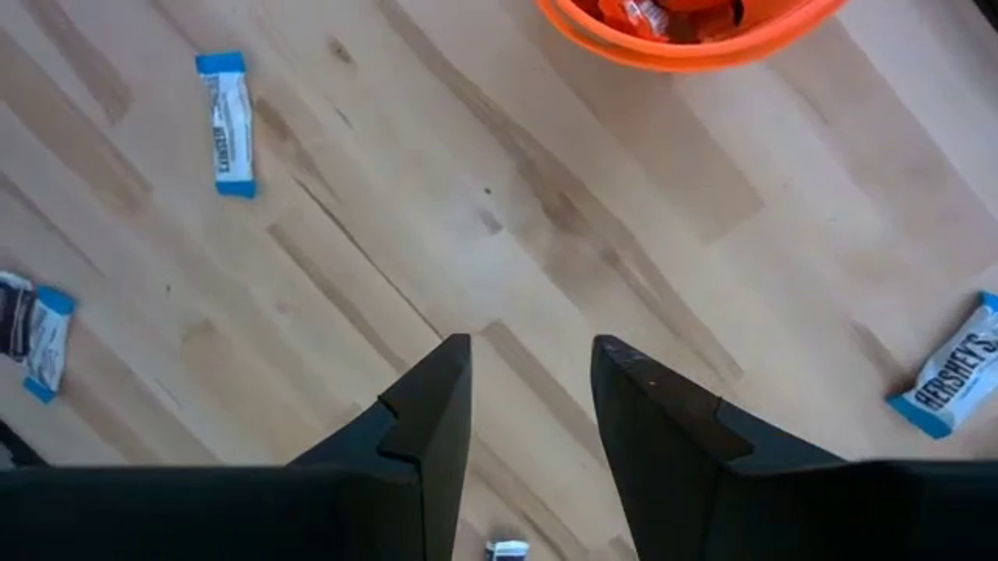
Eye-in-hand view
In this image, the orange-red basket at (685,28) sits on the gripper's right.
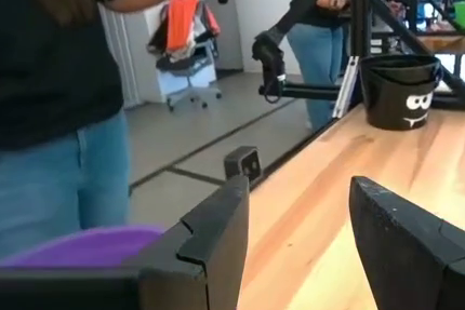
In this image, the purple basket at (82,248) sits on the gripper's left.
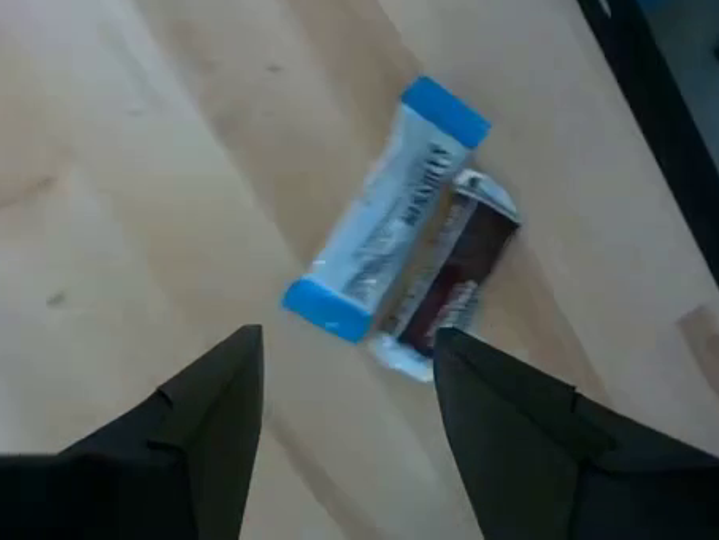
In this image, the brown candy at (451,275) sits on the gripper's right.
